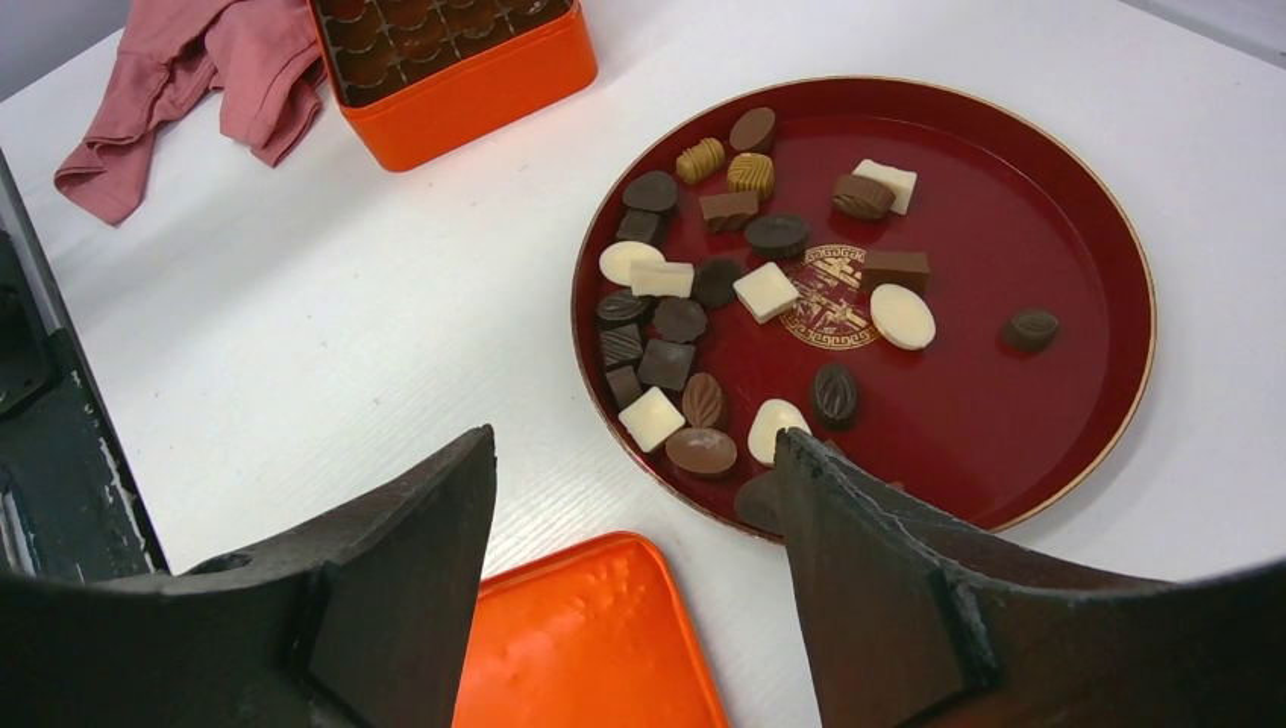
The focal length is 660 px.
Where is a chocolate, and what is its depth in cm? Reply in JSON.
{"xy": [766, 291], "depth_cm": 36.5}
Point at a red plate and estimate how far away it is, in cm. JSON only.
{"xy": [1062, 228], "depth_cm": 36.9}
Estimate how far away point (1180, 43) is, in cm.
41.9
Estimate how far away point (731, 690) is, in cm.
30.2
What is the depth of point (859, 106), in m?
0.426
